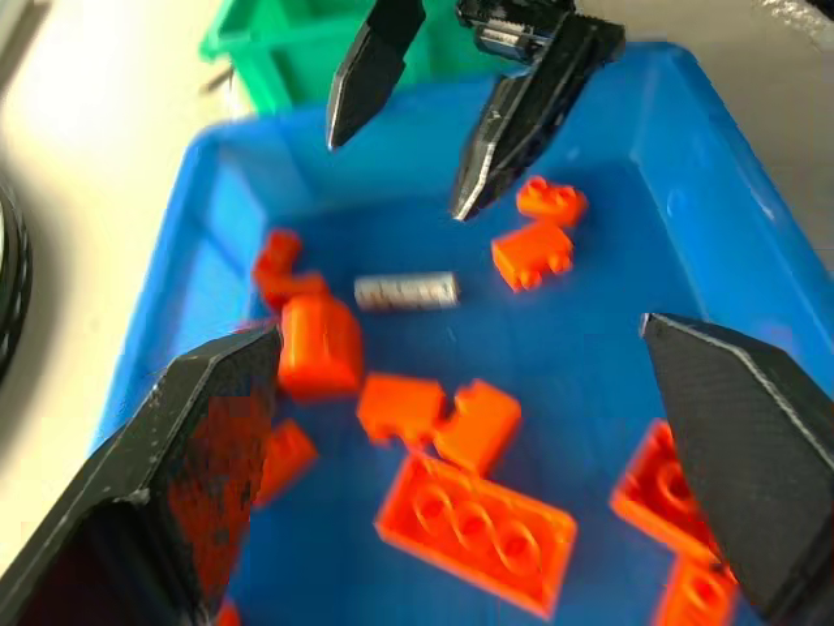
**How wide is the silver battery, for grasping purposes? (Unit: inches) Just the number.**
0.6

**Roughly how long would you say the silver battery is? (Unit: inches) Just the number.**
1.9

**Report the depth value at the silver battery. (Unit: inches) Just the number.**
9.1

